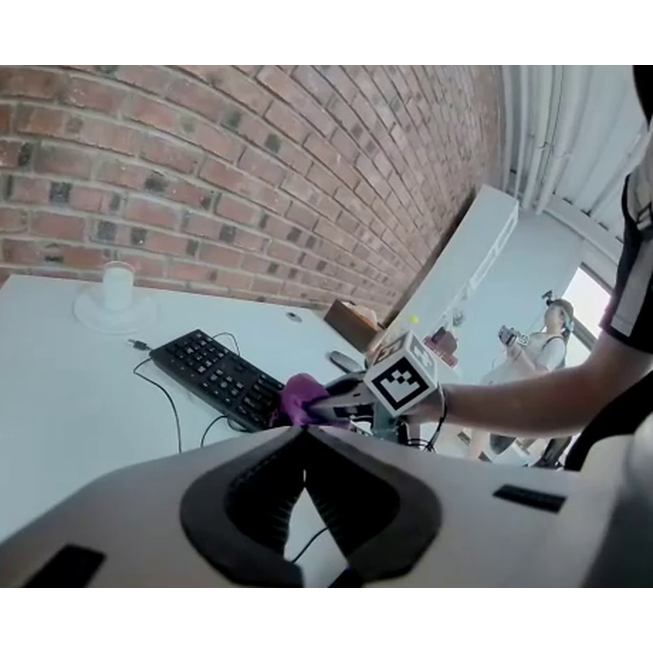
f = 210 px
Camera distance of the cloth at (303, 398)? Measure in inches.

roughly 13 inches

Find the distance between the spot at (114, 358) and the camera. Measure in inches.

roughly 9 inches

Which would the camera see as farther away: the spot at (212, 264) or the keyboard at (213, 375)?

the spot at (212, 264)

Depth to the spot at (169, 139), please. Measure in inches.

roughly 10 inches

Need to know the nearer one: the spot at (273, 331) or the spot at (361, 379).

the spot at (361, 379)

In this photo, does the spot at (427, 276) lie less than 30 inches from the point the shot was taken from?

nope

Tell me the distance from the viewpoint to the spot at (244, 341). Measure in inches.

roughly 18 inches

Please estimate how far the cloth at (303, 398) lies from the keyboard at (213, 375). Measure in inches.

roughly 6 inches

